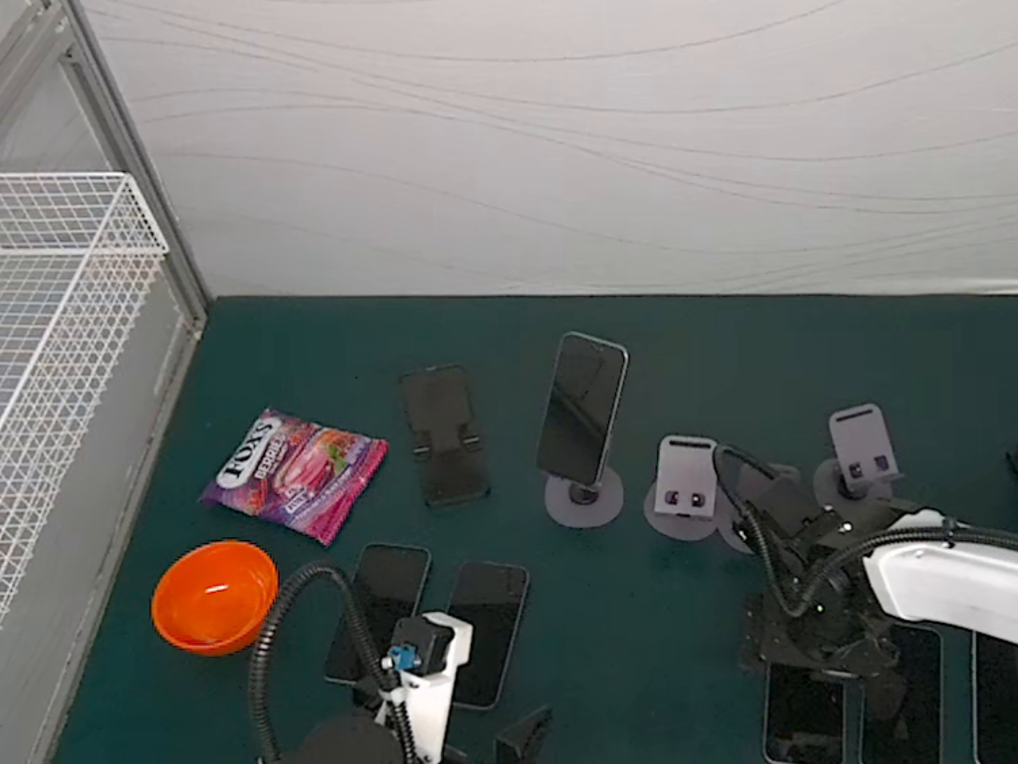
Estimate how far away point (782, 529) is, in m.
0.763
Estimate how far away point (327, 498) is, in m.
1.030
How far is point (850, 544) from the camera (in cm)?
68.9
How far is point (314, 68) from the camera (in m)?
1.023
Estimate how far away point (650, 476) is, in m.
1.000
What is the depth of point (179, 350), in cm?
124.0
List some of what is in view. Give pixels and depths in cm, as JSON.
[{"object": "black folding phone stand", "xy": [452, 433], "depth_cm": 104.4}, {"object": "grey round stand base", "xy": [574, 502], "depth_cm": 105.4}]
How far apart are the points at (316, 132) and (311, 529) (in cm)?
42.2
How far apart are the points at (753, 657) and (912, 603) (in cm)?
23.3
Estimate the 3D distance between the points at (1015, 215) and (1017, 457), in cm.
30.5
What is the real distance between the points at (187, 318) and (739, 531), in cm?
81.3
